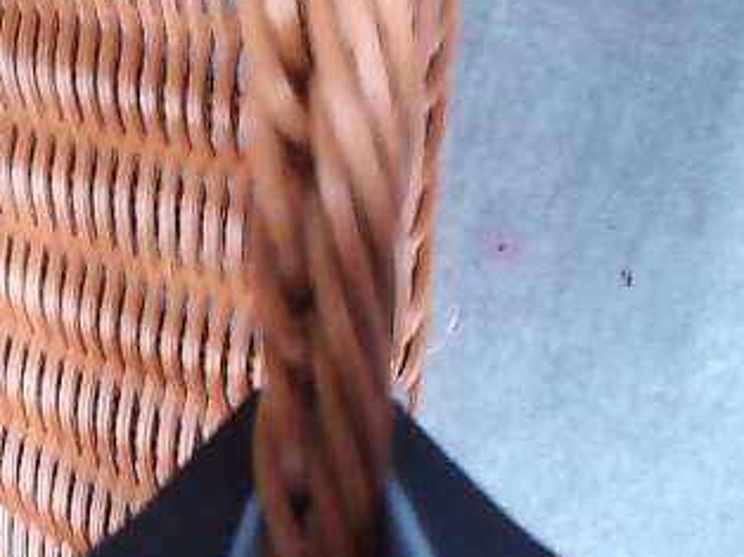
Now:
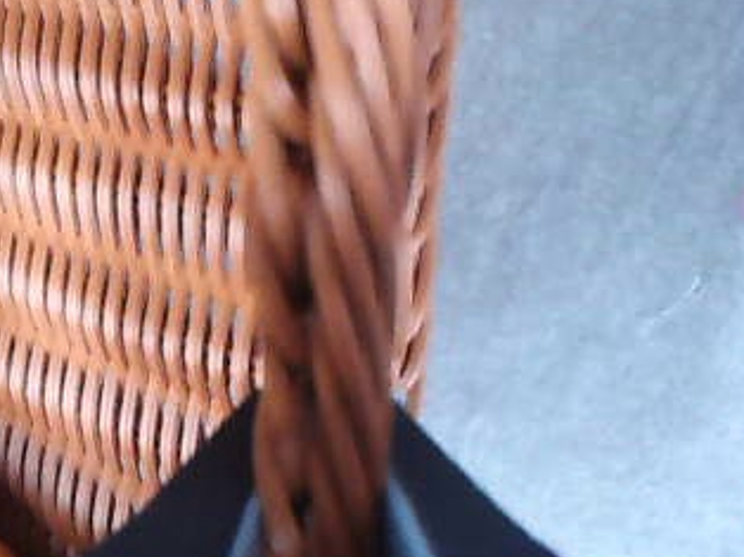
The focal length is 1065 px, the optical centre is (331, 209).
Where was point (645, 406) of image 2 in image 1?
hidden
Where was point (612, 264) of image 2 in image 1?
hidden
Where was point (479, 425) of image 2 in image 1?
hidden
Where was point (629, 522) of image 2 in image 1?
hidden
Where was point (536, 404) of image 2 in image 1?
hidden
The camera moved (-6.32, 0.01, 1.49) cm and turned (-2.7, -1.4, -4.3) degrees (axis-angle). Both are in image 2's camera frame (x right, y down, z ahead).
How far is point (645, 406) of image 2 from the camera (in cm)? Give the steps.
Match in image 1: hidden, so can't triangulate
Depth ~ 31.9 cm
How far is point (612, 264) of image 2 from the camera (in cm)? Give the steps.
Match in image 1: hidden, so can't triangulate
Depth ~ 31.6 cm
